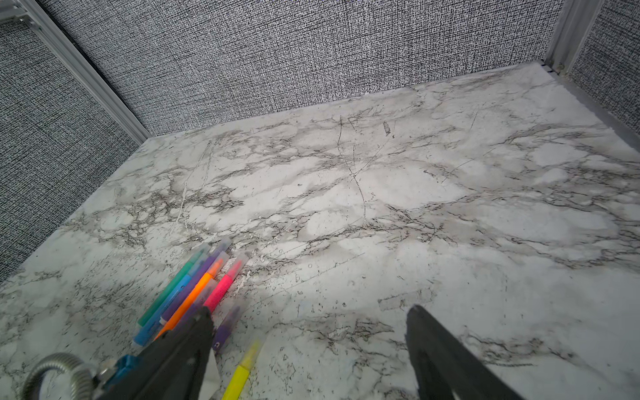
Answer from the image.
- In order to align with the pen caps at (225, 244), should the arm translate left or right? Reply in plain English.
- For the pen caps at (225, 244), it's left.
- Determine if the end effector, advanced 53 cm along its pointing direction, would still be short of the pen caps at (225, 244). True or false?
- false
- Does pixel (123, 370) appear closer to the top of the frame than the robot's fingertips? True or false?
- False.
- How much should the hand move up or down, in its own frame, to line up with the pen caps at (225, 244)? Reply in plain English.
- Shift 14.0 cm down.
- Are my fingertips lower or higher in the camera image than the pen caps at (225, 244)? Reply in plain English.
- The fingertips are lower in the camera image.
